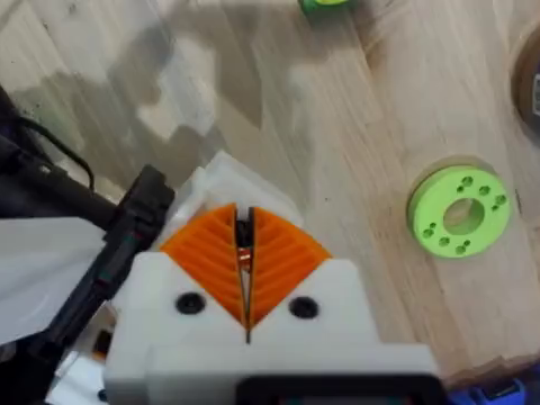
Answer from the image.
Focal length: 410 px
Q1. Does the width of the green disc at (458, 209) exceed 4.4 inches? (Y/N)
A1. N

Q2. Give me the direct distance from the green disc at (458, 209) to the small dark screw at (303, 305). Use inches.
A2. About 12.7 inches, straight-line.

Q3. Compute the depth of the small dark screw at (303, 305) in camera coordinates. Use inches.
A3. About 5.2 inches.

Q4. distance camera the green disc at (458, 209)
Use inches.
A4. 15.4 inches.

